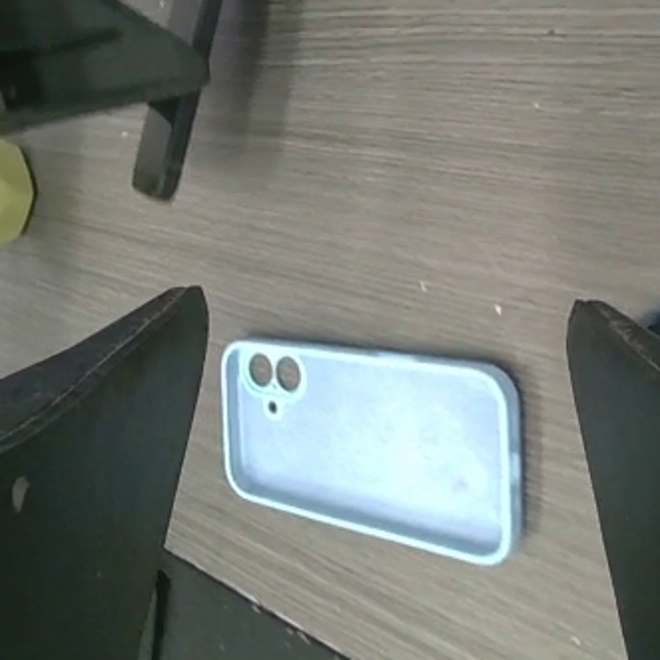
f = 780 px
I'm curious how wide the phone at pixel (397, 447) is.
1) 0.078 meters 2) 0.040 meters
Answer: 1)
